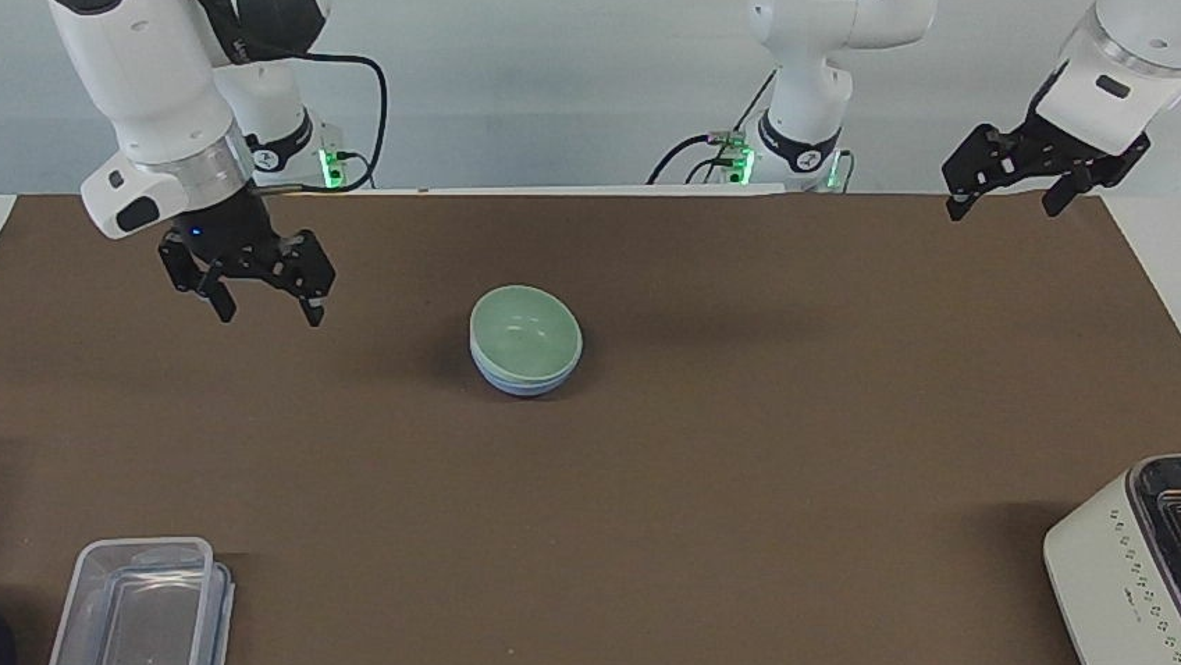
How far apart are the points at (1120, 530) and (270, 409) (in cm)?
90.2
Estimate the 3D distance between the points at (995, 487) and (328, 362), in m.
0.81
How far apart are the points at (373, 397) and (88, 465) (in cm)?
32.8
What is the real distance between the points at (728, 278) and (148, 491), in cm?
77.0
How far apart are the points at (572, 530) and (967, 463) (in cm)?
47.3
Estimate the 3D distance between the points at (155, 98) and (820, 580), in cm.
77.8
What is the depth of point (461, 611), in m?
0.89
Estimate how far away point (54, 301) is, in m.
1.11
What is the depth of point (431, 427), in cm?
101.6
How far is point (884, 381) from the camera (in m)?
1.06
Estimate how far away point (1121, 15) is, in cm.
56.8
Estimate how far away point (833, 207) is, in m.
1.24
